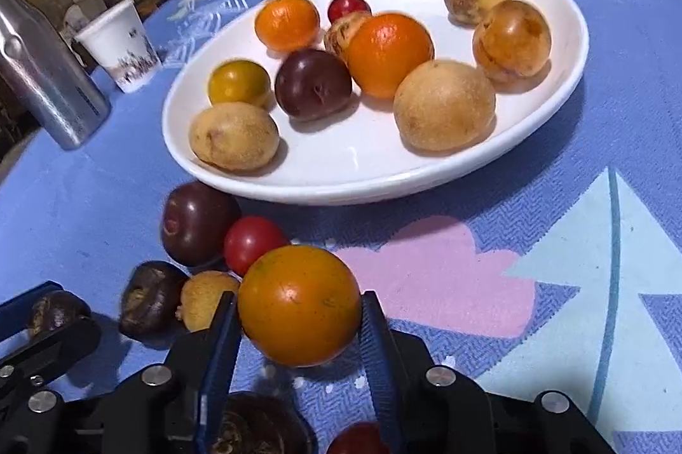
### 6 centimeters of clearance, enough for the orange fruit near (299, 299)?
Yes.

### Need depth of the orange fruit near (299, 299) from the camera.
The depth is 10.7 centimeters.

